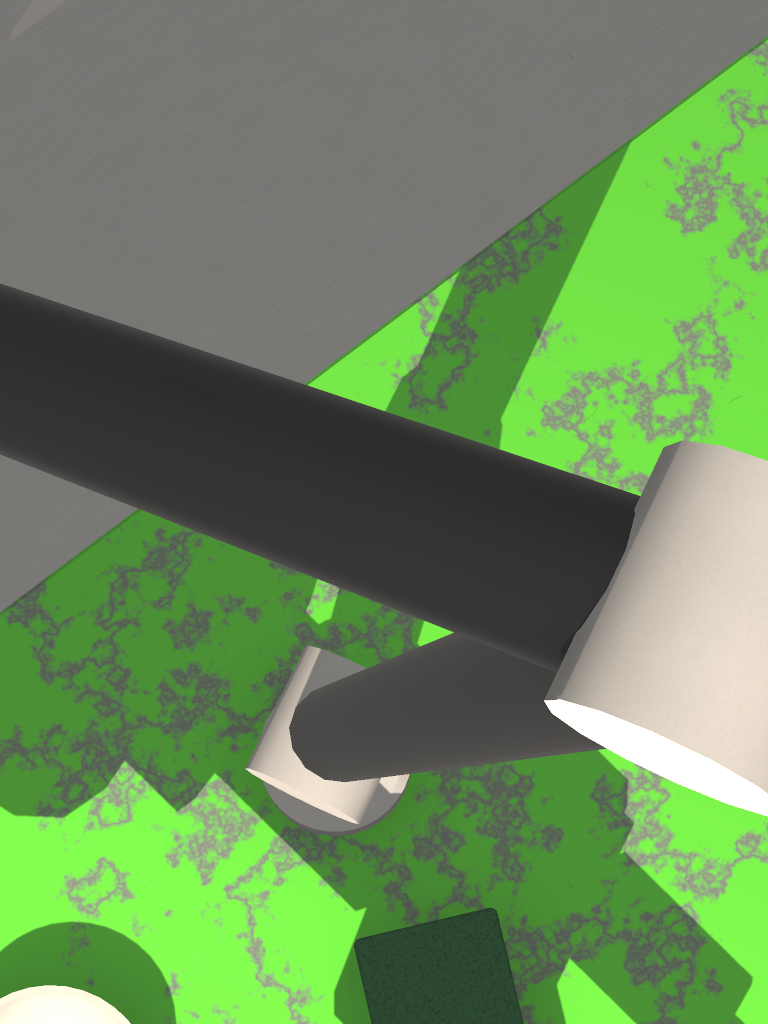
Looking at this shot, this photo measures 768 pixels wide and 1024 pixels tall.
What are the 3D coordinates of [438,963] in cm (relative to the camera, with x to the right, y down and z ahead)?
(2.4, 19.8, 113.8)

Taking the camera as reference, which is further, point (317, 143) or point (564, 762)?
point (317, 143)

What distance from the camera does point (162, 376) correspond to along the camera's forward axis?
23.19 inches

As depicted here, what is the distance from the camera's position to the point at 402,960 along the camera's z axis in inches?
44.82

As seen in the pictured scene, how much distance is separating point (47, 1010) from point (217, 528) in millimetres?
627

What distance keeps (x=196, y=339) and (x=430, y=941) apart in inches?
31.98

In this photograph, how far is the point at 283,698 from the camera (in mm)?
1076

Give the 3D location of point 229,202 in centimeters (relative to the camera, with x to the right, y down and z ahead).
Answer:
(-11.3, -22.6, 189.3)

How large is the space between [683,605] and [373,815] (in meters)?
0.68

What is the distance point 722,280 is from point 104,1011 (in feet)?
1.46

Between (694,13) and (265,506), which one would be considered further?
(694,13)

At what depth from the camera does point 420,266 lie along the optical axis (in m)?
1.88

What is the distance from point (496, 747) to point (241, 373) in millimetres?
155

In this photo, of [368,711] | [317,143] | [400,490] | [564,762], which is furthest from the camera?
[317,143]

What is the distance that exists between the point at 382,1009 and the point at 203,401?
1.994 ft

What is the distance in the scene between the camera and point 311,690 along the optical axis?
1.06 metres

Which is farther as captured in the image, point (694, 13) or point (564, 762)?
point (694, 13)

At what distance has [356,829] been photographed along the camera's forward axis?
1159 millimetres

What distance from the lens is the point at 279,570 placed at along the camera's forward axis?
1.21 meters

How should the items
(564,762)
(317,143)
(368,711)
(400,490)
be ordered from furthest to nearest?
1. (317,143)
2. (564,762)
3. (368,711)
4. (400,490)

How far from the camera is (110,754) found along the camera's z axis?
1.19 m

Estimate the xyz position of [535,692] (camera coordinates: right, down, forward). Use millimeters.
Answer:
(35, 42, 600)

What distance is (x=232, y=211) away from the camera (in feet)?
6.21
